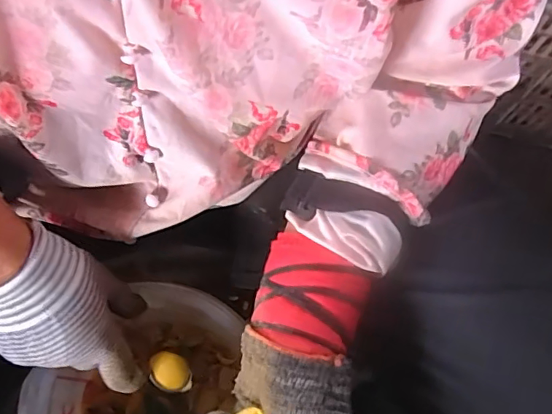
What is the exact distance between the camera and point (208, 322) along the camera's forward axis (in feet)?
2.310

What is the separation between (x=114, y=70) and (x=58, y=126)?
5.8 cm

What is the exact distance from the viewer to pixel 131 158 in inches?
13.18

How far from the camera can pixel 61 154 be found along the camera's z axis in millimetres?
316

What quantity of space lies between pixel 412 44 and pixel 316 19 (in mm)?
84

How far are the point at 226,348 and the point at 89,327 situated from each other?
40.3 cm

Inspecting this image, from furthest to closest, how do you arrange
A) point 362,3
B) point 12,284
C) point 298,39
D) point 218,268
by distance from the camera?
1. point 218,268
2. point 12,284
3. point 298,39
4. point 362,3

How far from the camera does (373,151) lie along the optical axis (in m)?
0.331

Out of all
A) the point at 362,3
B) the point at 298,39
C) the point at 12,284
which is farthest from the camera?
the point at 12,284

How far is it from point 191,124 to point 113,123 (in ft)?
0.159

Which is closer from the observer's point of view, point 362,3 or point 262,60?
point 362,3

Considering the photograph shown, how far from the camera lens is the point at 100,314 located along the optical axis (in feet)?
1.136

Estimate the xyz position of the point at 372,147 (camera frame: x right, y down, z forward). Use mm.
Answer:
(58, -36, 331)

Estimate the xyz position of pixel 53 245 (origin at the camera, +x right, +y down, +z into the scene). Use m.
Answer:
(-0.146, 0.026, 0.330)

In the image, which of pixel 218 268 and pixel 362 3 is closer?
pixel 362 3

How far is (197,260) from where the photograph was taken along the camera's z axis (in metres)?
0.752

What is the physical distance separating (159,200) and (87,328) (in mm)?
100

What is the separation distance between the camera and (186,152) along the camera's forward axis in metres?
0.336

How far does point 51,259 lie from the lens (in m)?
0.327

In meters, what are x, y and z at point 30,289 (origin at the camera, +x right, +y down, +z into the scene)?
(-0.155, 0.052, 0.314)

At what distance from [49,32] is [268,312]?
0.646 feet

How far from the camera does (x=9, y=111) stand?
0.882ft

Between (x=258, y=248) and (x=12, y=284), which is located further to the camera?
(x=258, y=248)
